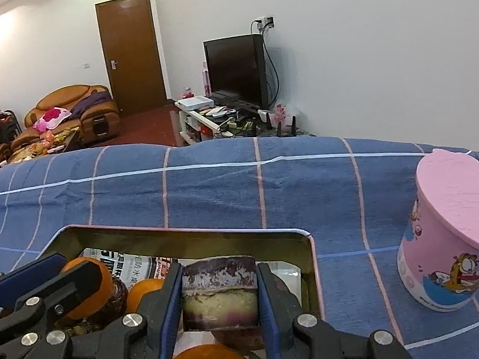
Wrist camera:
- Next, the distance between the tray located at x=188, y=234 and the cut chunk located at x=220, y=292.
A) 9 centimetres
B) 5 centimetres
- A) 9 centimetres
- Not the length, the width: how wide is the cut chunk located at x=220, y=292, in centimetres? A rough figure will do.
- 3 centimetres.
